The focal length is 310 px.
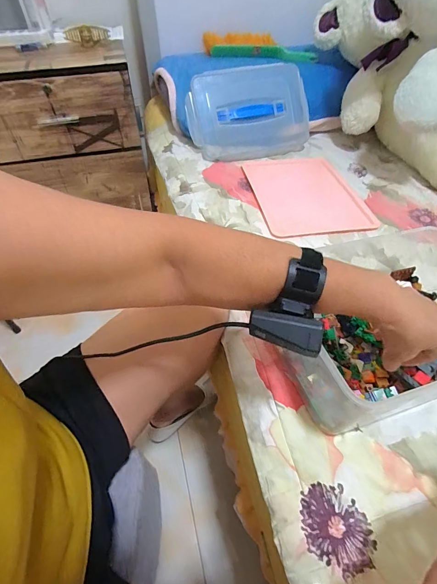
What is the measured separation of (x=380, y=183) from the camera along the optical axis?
772 millimetres

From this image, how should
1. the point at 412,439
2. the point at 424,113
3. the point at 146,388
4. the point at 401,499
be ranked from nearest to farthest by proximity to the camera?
the point at 401,499 < the point at 412,439 < the point at 146,388 < the point at 424,113

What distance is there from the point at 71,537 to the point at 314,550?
0.255 meters

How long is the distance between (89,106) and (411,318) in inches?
34.05

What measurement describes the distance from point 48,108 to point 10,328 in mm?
680

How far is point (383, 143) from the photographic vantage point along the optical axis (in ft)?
2.861

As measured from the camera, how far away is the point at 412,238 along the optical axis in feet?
2.032

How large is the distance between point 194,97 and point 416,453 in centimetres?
85.9

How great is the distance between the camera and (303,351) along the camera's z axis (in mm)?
302

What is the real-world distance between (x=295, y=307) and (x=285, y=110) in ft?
2.488

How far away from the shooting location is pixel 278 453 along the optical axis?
15.58 inches

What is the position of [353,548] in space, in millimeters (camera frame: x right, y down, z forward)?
(135, 257, 328)

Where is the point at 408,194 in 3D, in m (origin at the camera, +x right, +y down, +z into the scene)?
(0.451, -0.233, 0.745)

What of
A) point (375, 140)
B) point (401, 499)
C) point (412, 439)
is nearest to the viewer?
point (401, 499)

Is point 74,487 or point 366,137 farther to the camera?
point 366,137

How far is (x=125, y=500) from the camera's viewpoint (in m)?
0.519

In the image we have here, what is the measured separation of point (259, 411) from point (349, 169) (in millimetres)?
678

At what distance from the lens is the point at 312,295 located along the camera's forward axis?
299 mm

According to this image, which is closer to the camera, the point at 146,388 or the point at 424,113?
the point at 146,388

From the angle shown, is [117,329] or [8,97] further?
[8,97]

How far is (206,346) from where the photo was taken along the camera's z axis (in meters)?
0.476

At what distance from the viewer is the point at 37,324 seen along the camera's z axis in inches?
40.85

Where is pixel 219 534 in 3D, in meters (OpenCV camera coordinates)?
(0.002, 0.528, 0.705)
